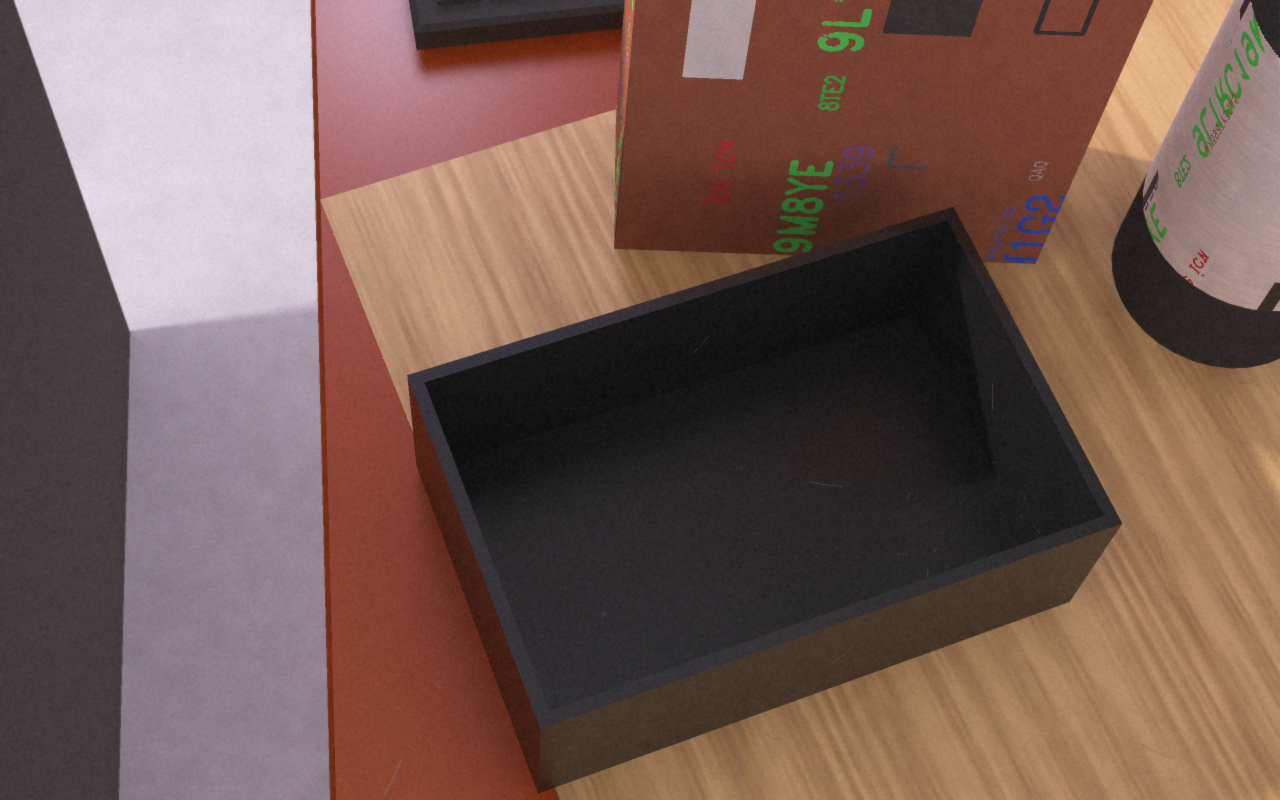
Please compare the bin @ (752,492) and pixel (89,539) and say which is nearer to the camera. The bin @ (752,492) is closer.
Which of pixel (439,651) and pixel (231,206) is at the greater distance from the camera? Pixel (231,206), by depth.
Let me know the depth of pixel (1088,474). Estimated at 59.8 centimetres.
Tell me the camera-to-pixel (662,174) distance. Maybe 65.6 centimetres.
